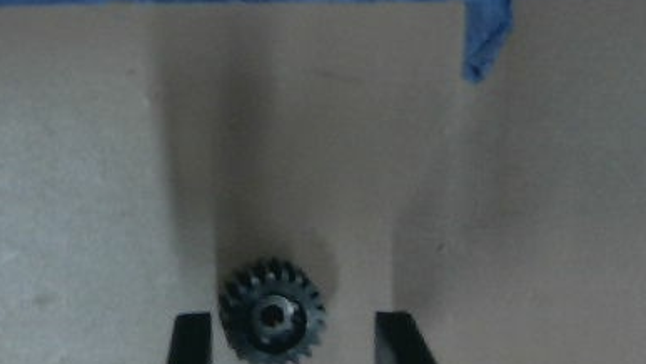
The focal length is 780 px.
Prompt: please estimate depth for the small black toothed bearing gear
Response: Estimated at 168mm.

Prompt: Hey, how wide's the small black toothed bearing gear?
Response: Probably around 21mm.

